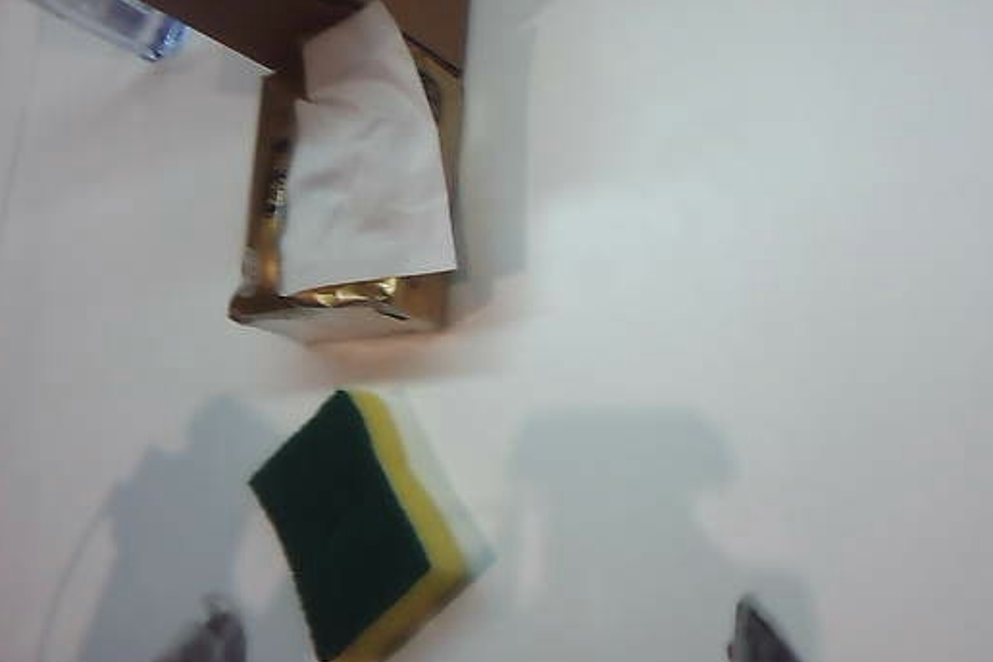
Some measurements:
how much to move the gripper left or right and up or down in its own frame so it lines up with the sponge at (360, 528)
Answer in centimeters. Aligning the claw with the sponge at (360, 528) in the gripper's frame takes 9.1 cm left and 21.9 cm down.
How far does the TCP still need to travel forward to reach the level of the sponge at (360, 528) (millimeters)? 209 mm more.
